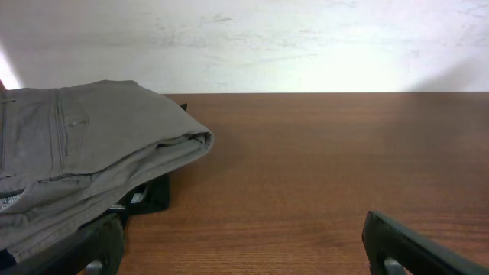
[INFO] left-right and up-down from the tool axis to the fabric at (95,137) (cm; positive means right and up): [-18.4, -6.1]
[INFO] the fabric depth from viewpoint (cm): 30.4
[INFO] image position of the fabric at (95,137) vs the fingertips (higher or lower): higher
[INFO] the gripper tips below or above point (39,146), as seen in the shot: below
